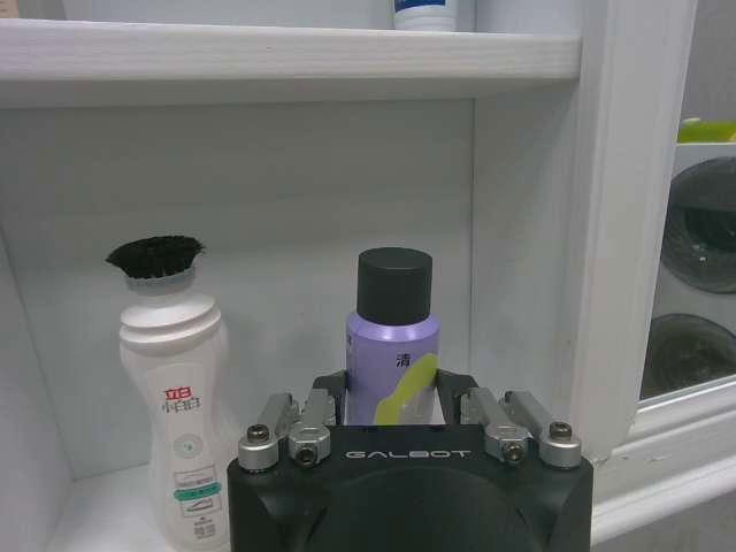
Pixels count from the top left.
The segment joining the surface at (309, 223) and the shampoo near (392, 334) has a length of 4 inches.
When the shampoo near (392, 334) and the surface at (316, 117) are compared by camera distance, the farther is the surface at (316, 117).
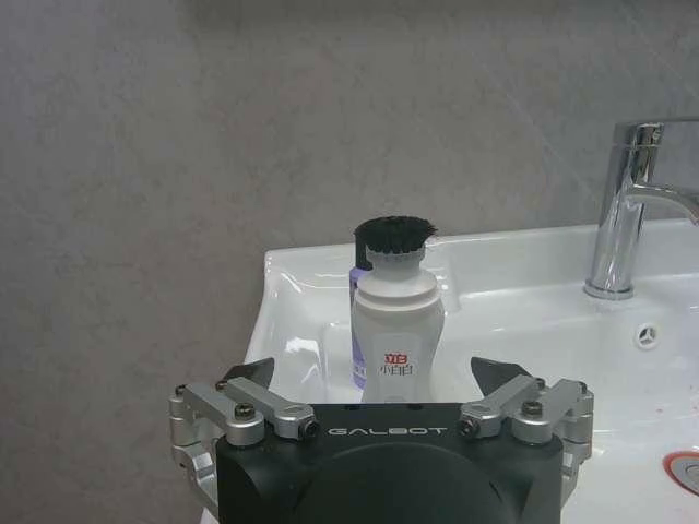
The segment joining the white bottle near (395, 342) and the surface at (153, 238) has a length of 15 inches.
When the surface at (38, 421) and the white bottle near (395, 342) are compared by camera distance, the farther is the surface at (38, 421).
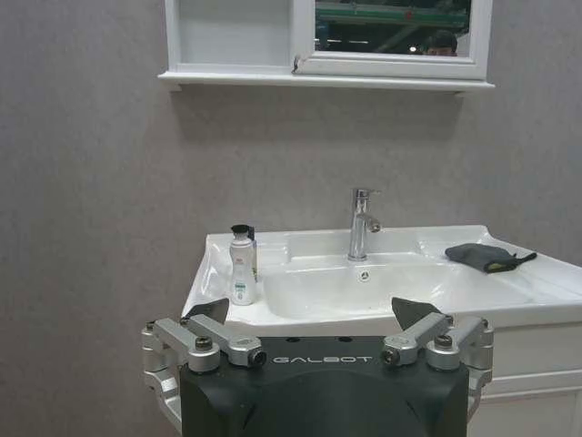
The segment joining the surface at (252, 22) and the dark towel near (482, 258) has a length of 31 inches.
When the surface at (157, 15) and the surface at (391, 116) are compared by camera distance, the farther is the surface at (391, 116).
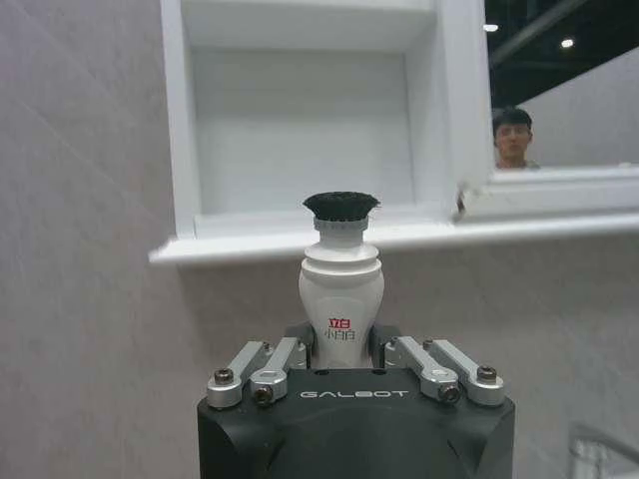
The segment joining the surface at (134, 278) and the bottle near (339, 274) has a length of 13 inches.
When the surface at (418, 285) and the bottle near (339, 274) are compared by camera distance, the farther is the surface at (418, 285).
